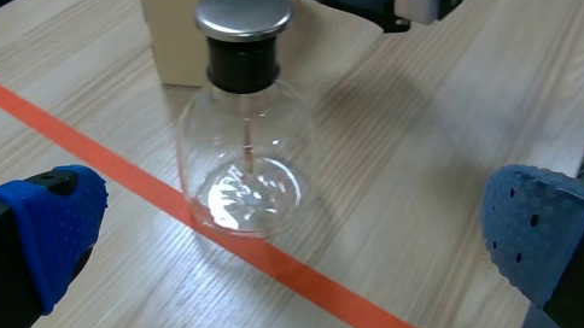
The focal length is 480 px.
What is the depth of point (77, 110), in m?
0.411
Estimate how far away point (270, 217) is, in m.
0.310
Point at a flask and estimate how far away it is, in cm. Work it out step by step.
Position in the image: (246, 126)
Edge pixels: (185, 109), (309, 111)
Span in the image = √((309 - 185)² + (111 - 109)²) = 124 px
True span ≈ 7.5 cm
Depth = focal length × true span / span in the image = 480 × 7.5 / 124 = 29.0 cm
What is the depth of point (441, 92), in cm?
40.5
